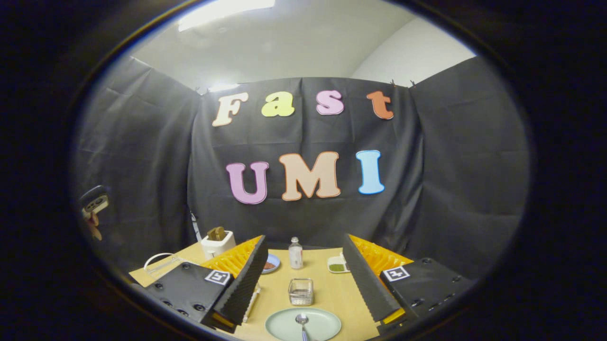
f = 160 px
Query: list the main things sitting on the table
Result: toaster, bottle, small square container, plate with a spoon, small dishes
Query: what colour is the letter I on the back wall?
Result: The I is light blue.
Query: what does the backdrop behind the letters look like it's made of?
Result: fabric, like a curtain
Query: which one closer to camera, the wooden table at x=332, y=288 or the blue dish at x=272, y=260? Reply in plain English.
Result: The wooden table is nearer.
